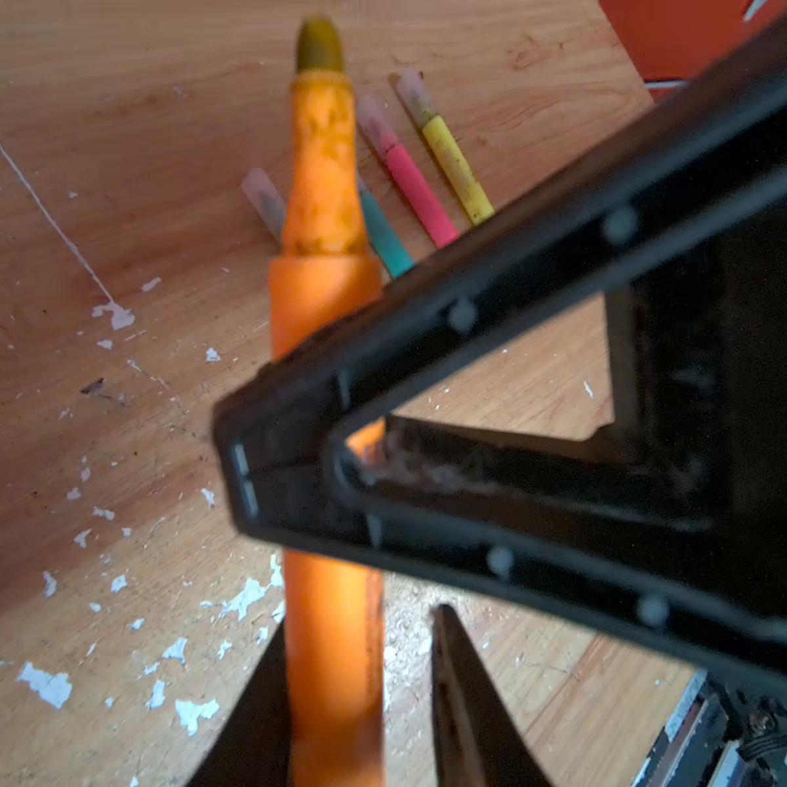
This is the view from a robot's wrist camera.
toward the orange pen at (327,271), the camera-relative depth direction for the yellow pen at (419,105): closer
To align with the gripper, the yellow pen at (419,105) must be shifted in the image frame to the left.
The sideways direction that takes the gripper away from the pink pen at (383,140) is left.
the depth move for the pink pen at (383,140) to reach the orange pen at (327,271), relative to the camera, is closer
